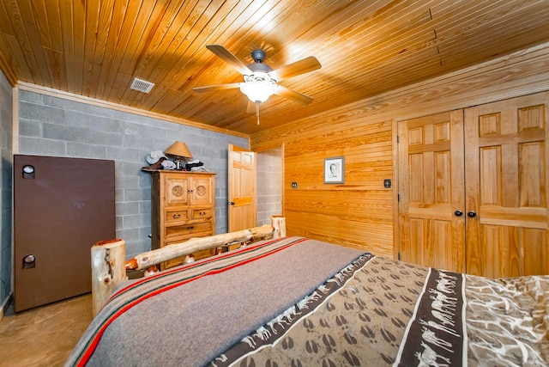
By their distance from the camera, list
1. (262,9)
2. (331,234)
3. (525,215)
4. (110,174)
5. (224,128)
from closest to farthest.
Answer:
(262,9)
(525,215)
(110,174)
(331,234)
(224,128)

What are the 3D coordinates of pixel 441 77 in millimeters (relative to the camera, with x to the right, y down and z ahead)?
(1796, -1135, 2246)

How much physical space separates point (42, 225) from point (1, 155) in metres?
0.77

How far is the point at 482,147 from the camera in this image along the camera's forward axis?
2.05m

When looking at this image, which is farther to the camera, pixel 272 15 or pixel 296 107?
pixel 296 107

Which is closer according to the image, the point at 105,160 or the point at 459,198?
the point at 459,198

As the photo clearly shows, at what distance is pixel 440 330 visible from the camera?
0.83 metres

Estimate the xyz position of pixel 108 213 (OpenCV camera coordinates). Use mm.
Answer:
(-2063, 373, 2594)

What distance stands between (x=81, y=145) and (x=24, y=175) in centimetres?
70

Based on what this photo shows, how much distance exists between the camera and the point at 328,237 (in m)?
3.22

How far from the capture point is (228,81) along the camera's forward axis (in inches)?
88.7

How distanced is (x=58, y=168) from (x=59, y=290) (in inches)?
53.4

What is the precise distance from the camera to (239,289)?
1.10m

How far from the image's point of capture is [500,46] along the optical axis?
179 centimetres

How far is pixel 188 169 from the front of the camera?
128 inches

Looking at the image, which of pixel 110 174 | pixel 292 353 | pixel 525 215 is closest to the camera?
pixel 292 353

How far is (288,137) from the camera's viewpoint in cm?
380

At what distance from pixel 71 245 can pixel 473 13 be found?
4.24m

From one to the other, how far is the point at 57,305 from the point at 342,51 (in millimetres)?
3905

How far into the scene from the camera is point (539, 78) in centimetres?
179

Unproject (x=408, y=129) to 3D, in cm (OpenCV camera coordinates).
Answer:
(160, -64, 248)

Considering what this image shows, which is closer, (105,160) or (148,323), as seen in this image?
(148,323)

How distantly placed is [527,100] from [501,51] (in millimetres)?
488
